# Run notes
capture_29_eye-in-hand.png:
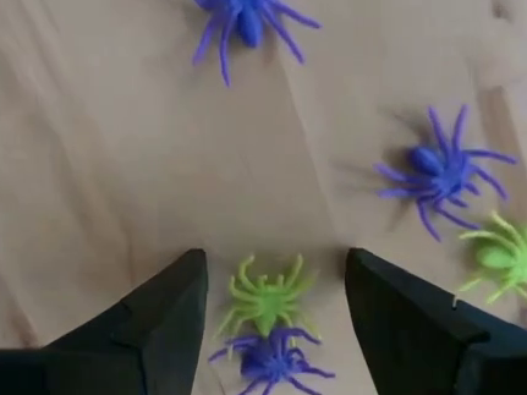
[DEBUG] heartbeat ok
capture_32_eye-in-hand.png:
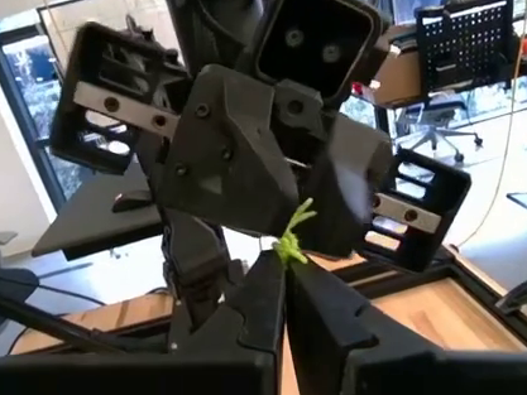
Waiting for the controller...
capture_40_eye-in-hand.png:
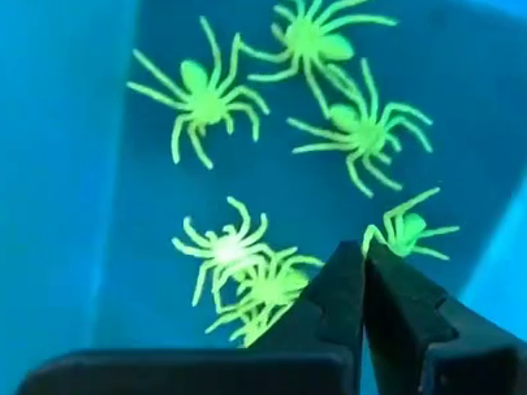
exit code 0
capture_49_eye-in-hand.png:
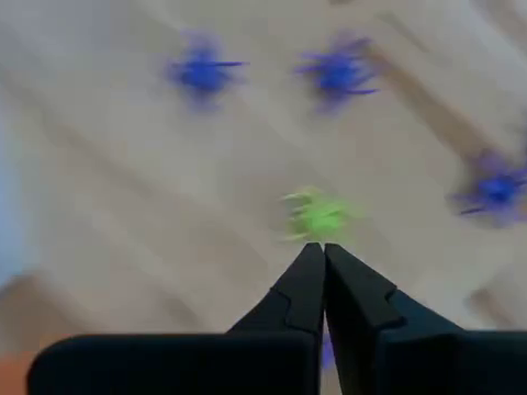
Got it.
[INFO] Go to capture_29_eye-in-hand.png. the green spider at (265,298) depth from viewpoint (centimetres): 11.0
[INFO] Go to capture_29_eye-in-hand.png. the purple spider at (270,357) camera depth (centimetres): 11.6
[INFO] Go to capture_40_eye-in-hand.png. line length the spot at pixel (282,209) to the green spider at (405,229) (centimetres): 3.5
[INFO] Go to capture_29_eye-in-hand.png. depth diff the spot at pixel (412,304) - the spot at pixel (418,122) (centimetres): -2.8
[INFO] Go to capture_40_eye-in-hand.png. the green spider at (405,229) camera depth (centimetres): 11.4
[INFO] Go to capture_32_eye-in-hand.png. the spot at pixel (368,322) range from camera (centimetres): 6.8
